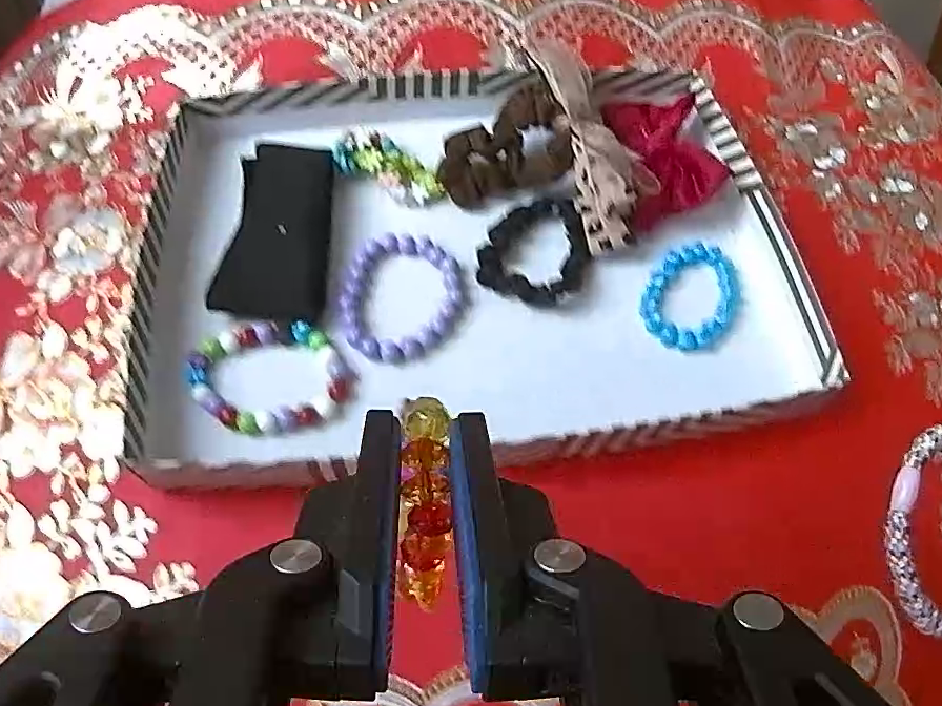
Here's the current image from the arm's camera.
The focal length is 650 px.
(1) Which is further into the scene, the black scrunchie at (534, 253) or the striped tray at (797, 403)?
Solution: the black scrunchie
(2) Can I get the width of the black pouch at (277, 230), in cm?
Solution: 4.9cm
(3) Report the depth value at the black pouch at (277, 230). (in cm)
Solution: 31.8cm
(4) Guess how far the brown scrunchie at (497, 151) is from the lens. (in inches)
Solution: 14.0in
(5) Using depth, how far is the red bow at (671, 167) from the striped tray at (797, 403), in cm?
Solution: 15.6cm
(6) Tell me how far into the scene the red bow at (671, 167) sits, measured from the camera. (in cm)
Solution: 35.4cm
